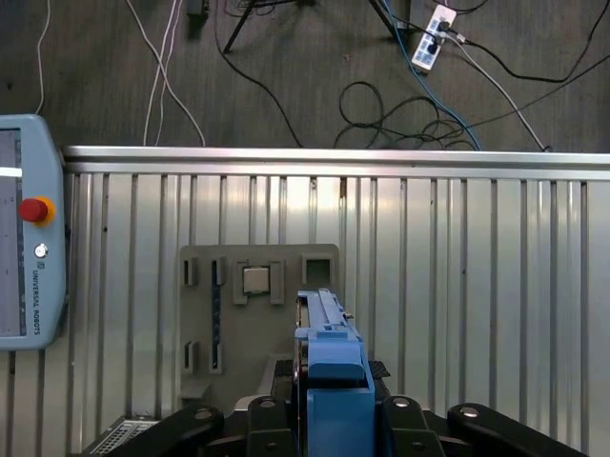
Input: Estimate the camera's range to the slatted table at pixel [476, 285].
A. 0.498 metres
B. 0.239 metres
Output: A. 0.498 metres
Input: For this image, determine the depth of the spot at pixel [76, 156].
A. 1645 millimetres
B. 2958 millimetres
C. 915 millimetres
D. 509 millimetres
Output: D. 509 millimetres
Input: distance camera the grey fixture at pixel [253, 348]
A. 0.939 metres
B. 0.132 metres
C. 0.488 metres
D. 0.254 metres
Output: C. 0.488 metres
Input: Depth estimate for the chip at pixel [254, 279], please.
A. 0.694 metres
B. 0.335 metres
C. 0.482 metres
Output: C. 0.482 metres
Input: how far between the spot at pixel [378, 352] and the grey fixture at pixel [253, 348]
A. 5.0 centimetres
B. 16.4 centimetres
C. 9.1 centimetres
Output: B. 16.4 centimetres
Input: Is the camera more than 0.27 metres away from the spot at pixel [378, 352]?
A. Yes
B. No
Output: A. Yes
